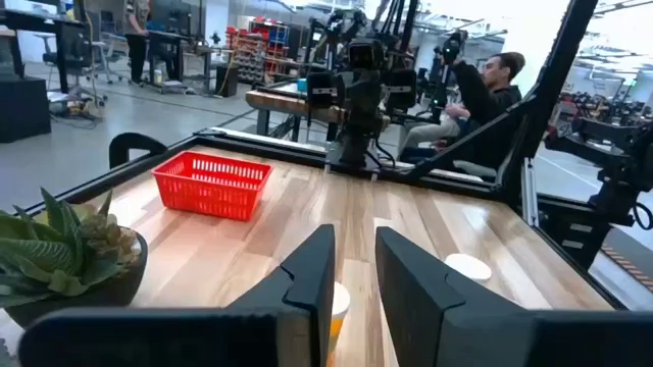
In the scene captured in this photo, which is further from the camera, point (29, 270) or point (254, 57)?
point (254, 57)

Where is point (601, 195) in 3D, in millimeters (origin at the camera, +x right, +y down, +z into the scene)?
(631, 20, 756)

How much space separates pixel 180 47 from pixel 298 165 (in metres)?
4.519

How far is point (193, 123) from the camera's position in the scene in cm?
380.1

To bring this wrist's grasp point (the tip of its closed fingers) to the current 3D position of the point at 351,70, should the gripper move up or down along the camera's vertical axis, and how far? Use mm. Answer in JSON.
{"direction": "up", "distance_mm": 221}

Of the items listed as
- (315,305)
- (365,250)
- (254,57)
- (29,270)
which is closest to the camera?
(315,305)

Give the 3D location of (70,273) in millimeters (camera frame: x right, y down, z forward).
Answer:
(-175, 59, 222)

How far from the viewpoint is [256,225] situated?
1.548ft

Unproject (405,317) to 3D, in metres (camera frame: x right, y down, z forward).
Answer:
(0.019, 0.032, 0.081)

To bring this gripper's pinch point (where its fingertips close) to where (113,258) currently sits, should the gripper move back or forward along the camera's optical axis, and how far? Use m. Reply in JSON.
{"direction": "forward", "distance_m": 0.125}

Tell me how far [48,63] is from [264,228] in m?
4.683

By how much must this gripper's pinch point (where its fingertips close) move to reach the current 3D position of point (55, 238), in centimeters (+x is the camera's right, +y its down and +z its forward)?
(-19.5, 1.6, 11.2)

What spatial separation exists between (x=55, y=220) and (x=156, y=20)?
16.461 ft

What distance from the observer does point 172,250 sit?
38.7 centimetres

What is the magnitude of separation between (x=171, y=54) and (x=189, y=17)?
542mm

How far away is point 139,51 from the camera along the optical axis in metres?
4.350

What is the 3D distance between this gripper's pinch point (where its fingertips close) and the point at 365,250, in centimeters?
36.1

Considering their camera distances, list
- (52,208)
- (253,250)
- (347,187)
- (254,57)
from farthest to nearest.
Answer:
(254,57), (347,187), (253,250), (52,208)

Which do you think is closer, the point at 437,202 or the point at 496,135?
the point at 437,202

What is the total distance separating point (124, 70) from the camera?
4.640 meters

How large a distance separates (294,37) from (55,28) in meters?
2.537

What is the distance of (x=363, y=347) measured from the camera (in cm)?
30.2

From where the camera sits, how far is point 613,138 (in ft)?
2.429

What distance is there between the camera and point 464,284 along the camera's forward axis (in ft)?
0.221

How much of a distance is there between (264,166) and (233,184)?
0.063 metres

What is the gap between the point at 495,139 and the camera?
0.775m

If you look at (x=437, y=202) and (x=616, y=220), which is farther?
(x=616, y=220)
